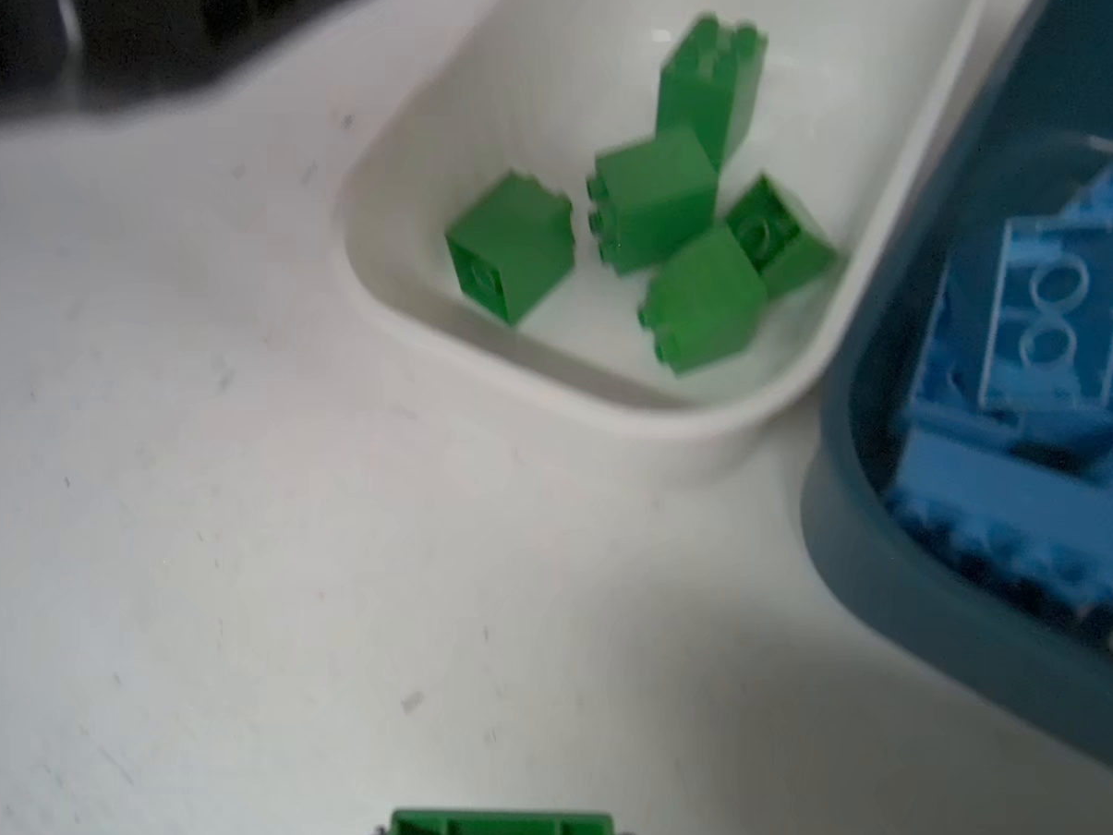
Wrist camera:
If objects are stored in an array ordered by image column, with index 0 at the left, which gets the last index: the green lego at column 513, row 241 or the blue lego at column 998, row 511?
the blue lego

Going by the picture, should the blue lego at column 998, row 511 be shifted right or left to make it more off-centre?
right

